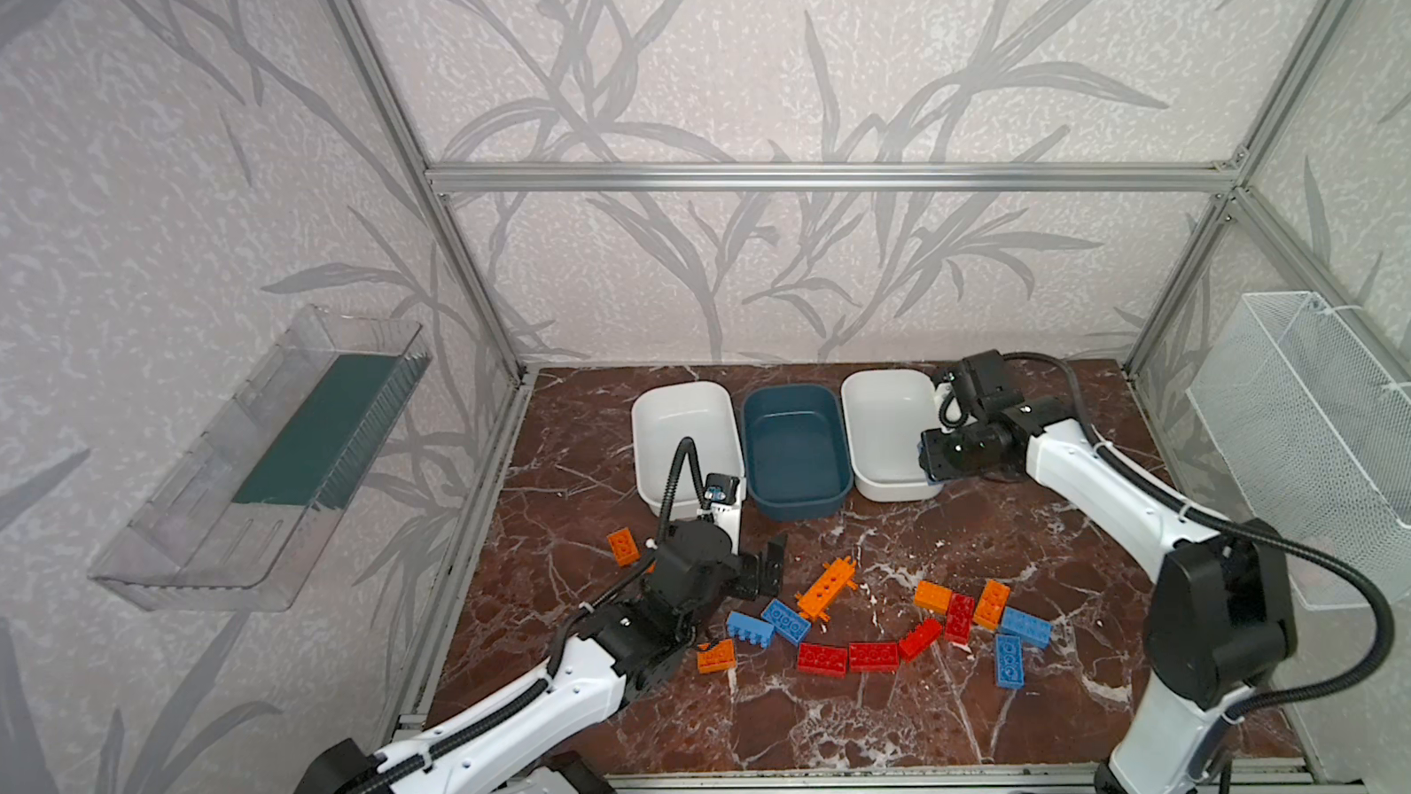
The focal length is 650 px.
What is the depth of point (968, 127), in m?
0.93
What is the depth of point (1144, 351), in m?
1.22
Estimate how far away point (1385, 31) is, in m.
0.75
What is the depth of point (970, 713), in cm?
83.6
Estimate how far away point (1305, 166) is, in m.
0.86
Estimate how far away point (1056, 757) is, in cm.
80.8
